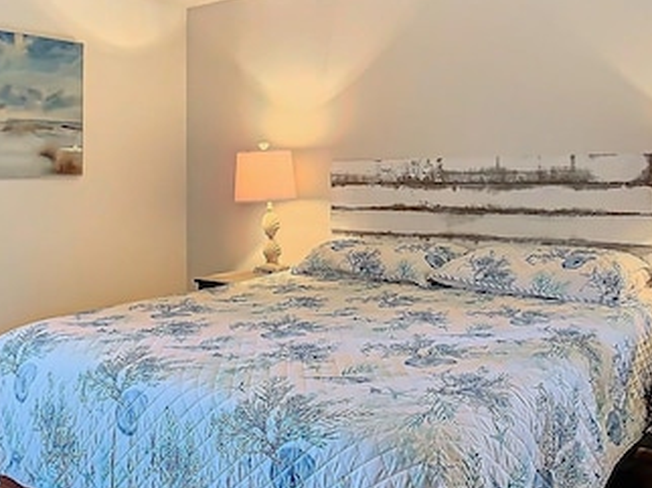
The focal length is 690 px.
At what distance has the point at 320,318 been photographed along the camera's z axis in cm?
270

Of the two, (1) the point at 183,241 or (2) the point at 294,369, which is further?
(1) the point at 183,241

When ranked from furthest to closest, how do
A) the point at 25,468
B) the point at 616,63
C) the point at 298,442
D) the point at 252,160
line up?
the point at 252,160 → the point at 616,63 → the point at 25,468 → the point at 298,442

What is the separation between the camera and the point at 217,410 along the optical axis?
187 centimetres

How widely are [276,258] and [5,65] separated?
1.95m

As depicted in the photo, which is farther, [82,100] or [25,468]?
[82,100]

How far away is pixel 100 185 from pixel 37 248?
58 cm

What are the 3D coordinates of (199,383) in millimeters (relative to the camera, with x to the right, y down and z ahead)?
(-344, 376, 1969)

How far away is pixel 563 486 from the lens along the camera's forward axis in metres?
1.99

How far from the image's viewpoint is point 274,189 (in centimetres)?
428

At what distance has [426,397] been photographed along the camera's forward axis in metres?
1.75

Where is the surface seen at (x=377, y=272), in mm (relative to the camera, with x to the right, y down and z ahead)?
(269, 138, 3584)

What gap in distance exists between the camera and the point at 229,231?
501 centimetres

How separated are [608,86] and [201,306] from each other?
216 cm

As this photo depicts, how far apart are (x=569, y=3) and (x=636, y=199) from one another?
3.38 feet

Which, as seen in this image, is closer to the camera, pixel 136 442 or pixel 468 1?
pixel 136 442

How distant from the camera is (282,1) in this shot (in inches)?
178

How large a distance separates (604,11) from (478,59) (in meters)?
0.69

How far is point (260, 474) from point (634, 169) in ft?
7.71

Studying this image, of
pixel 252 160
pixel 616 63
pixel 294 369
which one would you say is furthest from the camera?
pixel 252 160

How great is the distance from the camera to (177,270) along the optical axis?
528 cm

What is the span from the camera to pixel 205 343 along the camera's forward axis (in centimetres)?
231

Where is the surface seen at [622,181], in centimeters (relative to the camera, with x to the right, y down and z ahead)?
(142, -30, 323)
